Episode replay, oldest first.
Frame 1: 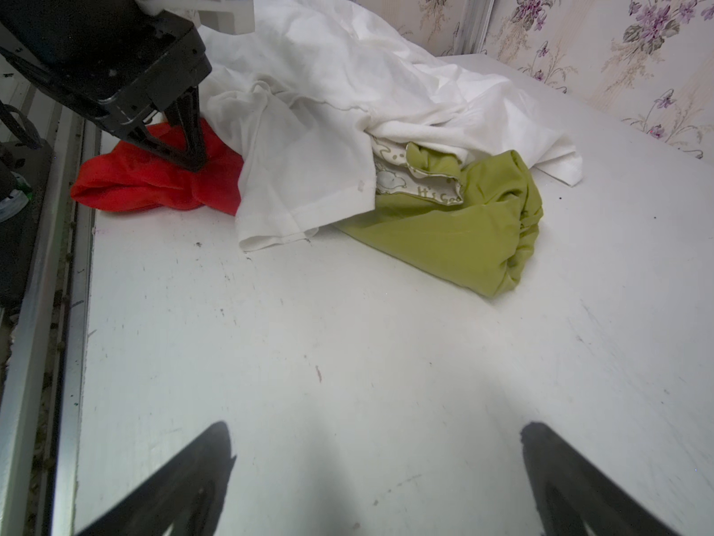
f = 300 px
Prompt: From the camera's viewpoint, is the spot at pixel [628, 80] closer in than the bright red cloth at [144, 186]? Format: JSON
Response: {"result": false}

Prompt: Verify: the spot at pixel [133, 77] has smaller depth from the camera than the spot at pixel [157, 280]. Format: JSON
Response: {"result": true}

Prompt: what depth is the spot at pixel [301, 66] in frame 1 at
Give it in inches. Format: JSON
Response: {"result_in": 11.3}

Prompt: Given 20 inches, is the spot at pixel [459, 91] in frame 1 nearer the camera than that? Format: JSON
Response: {"result": true}

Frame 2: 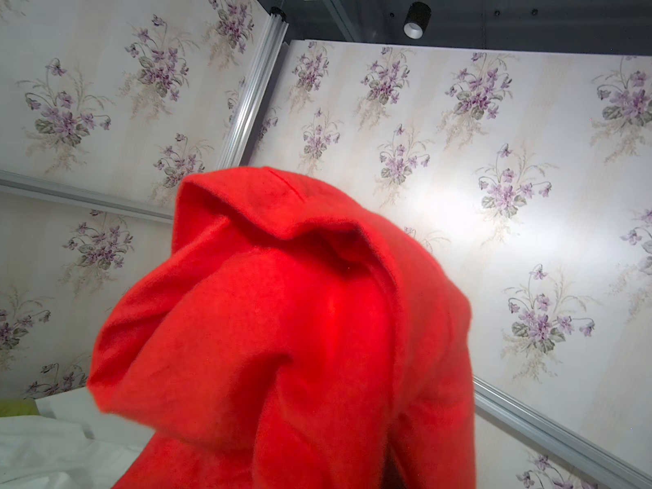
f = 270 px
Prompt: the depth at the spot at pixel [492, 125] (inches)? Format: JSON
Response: {"result_in": 20.1}

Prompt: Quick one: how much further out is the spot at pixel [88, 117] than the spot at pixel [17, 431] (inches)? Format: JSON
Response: {"result_in": 3.1}

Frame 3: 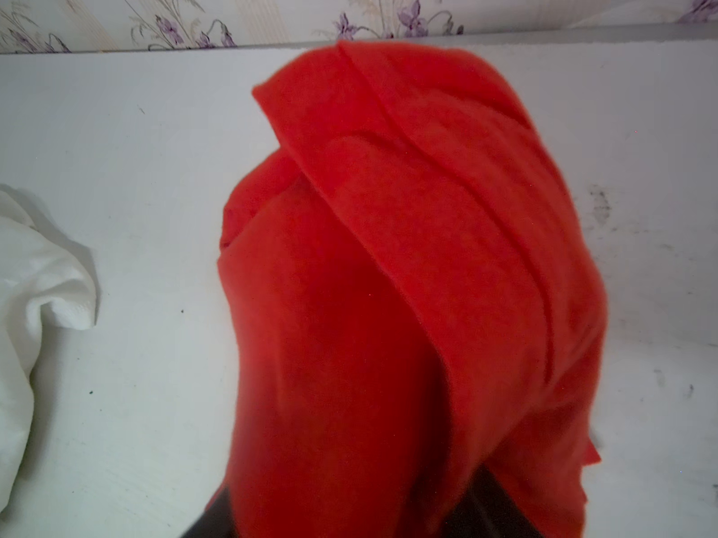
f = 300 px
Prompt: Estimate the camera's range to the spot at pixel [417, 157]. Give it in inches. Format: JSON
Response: {"result_in": 2.8}

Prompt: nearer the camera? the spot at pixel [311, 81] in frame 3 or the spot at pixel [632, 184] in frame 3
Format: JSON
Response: {"result": "spot at pixel [311, 81] in frame 3"}

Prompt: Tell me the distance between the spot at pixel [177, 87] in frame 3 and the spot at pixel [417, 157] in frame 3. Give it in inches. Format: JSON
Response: {"result_in": 11.7}

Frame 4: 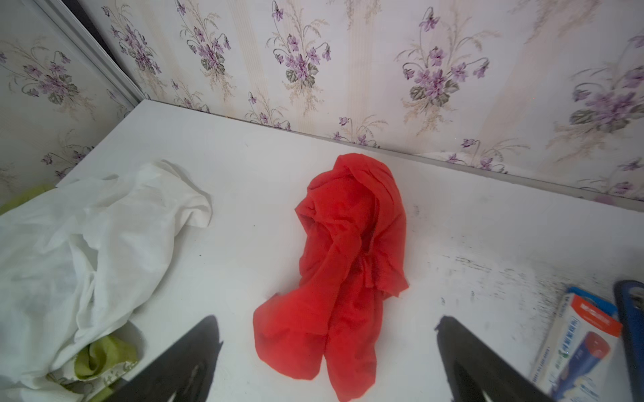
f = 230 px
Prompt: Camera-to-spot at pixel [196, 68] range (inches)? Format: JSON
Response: {"result_in": 20.1}

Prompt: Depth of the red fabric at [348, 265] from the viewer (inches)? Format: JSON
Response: {"result_in": 9.1}

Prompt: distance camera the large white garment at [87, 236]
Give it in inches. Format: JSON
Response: {"result_in": 13.8}

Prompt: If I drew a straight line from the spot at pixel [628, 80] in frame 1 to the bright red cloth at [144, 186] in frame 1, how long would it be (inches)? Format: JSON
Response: {"result_in": 27.2}

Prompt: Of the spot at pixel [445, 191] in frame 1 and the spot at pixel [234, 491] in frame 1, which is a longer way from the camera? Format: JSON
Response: {"result": "spot at pixel [445, 191] in frame 1"}

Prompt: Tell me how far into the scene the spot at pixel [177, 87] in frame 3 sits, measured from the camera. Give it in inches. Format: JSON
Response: {"result_in": 10.6}

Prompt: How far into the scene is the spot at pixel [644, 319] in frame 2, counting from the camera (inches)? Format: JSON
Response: {"result_in": 14.6}

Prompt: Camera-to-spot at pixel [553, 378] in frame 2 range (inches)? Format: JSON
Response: {"result_in": 16.3}

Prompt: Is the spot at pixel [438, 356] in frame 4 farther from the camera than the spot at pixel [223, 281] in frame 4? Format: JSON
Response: {"result": false}

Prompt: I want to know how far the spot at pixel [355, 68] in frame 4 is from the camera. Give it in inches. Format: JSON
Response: {"result_in": 15.0}

